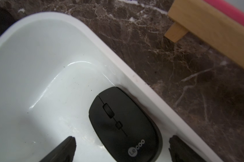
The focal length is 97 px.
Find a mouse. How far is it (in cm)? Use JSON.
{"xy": [124, 128], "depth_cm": 10.4}
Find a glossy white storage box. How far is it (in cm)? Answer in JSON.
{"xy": [28, 52], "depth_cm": 9.5}
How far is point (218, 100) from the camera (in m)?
0.129
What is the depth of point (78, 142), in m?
0.135
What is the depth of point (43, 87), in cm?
13.8
